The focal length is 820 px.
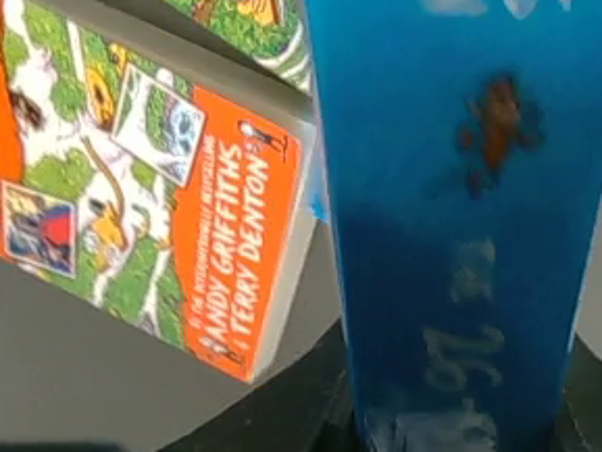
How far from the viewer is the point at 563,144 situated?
0.204 ft

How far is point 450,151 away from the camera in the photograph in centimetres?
6.5

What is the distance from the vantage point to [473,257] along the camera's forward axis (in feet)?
0.236

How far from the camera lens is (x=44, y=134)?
0.372 meters

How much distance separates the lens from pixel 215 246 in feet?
1.149

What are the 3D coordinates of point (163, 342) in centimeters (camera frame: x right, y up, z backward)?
(-6.6, -5.7, -42.1)

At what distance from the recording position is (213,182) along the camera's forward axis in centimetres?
33.5

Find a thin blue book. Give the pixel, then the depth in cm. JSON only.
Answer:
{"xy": [459, 119], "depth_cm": 6.3}

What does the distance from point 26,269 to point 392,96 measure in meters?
0.373

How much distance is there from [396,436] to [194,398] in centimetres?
34.4

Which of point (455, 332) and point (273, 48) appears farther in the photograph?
point (273, 48)

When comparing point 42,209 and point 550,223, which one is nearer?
point 550,223

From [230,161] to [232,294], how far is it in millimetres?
63

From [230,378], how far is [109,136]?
132 mm

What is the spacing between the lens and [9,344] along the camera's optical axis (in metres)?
0.469

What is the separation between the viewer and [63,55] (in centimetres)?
34.8

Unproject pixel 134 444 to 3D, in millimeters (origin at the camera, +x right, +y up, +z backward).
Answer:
(-86, -116, -457)

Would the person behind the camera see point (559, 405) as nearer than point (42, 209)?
Yes
